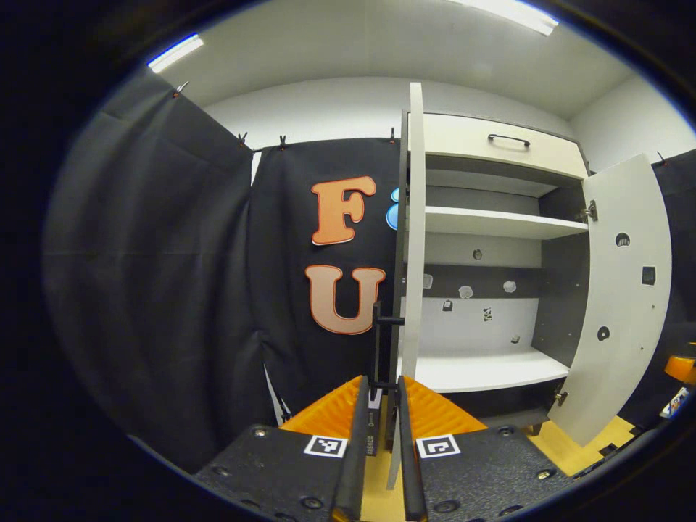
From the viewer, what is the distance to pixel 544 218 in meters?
0.380

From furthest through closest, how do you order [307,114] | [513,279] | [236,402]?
1. [307,114]
2. [236,402]
3. [513,279]

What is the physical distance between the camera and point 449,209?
0.419 meters

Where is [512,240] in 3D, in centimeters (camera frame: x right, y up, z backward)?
(54.6, 8.4, -63.1)

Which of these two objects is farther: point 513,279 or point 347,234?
point 347,234

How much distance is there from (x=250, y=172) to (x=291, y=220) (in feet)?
1.266

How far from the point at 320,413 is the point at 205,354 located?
87.0 centimetres

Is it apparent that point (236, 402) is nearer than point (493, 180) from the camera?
No

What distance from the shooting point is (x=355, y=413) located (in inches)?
3.46

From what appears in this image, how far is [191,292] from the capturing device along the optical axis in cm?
67.1

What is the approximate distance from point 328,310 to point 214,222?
24.09 inches

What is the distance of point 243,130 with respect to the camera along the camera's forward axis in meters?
1.019

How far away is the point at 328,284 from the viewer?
0.926 metres

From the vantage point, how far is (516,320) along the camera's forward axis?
0.619m

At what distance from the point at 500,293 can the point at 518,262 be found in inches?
5.42

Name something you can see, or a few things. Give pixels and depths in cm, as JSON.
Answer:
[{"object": "shoe cabinet", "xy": [496, 370], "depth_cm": 46.7}]

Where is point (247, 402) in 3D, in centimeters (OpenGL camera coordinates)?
(-52.3, -75.5, -85.2)

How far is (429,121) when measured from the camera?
43.6cm
